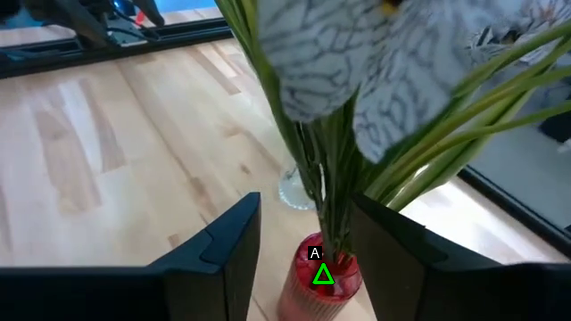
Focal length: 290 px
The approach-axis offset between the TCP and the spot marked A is 2.1 inches.
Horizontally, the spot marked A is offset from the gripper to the right.
